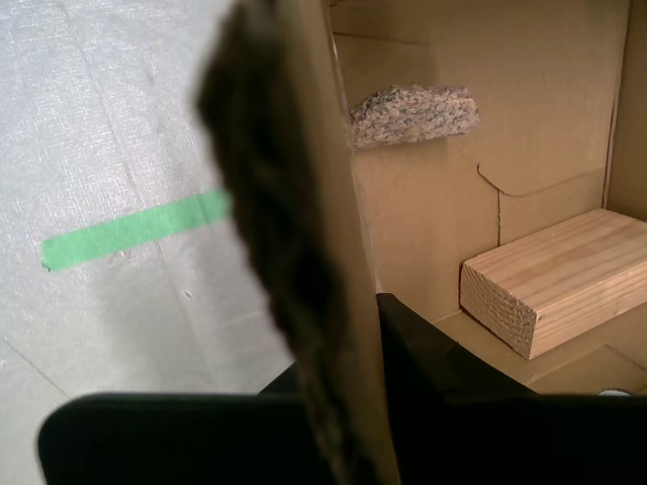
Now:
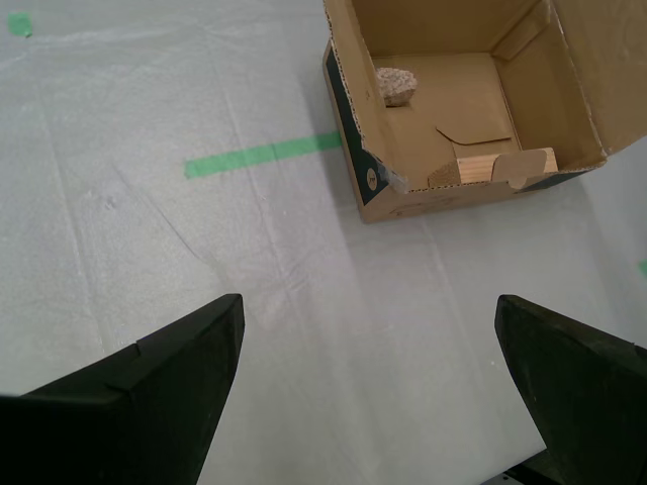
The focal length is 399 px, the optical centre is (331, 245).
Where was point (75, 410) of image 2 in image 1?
on the gripper
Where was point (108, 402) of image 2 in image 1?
on the gripper
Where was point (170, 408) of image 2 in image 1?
on the gripper
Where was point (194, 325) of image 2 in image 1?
on the gripper
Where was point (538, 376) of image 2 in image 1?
on the gripper
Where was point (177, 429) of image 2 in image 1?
on the gripper
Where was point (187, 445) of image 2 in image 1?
on the gripper
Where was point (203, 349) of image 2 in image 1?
on the gripper
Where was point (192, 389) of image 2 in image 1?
on the gripper
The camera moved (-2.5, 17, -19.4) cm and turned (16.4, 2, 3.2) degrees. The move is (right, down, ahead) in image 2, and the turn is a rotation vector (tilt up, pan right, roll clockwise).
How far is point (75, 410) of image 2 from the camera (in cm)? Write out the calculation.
Match in image 1: it moves with the camera, so can't triangulate
Estimated depth ≈ 4.7 cm
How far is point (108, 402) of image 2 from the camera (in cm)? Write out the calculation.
Match in image 1: it moves with the camera, so can't triangulate
Estimated depth ≈ 5.3 cm
